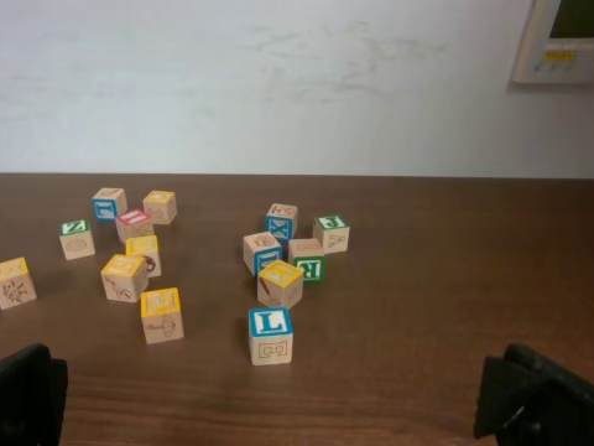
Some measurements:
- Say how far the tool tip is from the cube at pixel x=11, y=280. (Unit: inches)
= 13.7
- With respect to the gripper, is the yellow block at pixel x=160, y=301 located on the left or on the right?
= left
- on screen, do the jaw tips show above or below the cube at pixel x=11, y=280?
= below
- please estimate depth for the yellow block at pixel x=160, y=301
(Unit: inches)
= 13.0
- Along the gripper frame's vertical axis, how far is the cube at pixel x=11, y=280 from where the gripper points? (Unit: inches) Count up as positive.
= -5.1
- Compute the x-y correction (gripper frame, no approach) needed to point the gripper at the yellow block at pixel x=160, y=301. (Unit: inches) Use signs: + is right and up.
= -3.0, -4.9
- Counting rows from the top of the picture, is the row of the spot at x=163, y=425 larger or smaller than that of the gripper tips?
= larger
